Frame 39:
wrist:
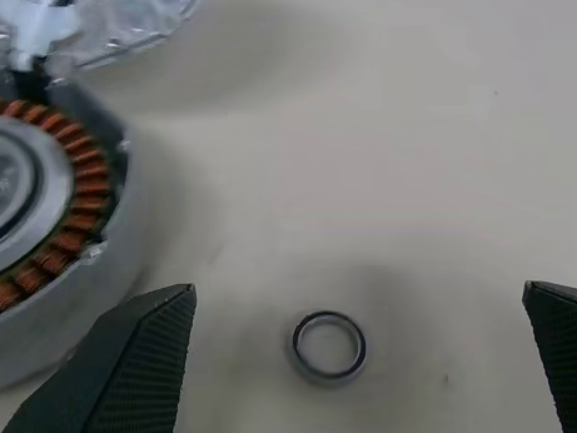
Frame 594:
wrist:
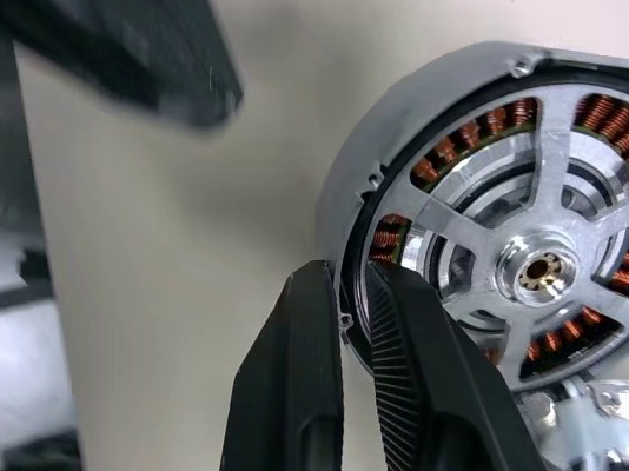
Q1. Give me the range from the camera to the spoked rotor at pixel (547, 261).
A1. 9.7 cm

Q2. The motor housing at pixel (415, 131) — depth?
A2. 8.6 cm

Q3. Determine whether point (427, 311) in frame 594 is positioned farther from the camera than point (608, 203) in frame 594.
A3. No

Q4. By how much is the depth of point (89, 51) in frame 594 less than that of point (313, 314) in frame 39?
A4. 6.4 cm

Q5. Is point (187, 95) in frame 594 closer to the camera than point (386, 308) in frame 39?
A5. Yes

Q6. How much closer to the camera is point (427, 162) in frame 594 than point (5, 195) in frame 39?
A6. 2.7 cm

